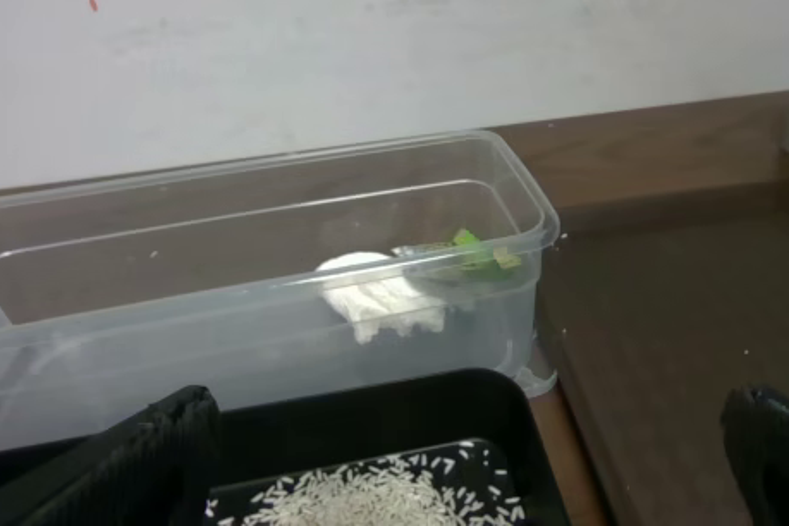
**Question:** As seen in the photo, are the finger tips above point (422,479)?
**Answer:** Yes.

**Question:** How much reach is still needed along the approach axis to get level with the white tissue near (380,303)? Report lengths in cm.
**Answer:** 14.4 centimeters ahead.

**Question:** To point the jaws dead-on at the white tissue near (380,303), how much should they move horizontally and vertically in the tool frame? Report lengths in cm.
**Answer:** Shift 4.1 centimeters to the left and 7.7 centimeters down.

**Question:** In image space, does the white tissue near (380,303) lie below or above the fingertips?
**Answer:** In the camera image, the white tissue near (380,303) is above the fingertips.

